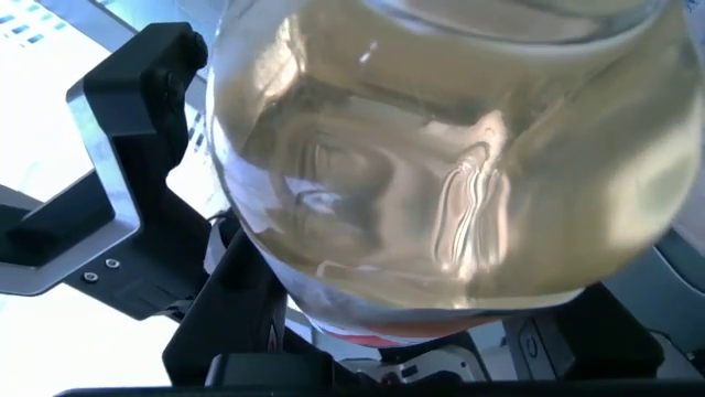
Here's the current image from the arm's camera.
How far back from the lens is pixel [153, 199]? ~0.197 metres
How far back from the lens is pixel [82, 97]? ~0.136 metres
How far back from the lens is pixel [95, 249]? ~0.196 metres
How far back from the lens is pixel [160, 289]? ~0.232 metres
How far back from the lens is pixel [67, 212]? ~0.201 metres
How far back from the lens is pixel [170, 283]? ~0.230 metres
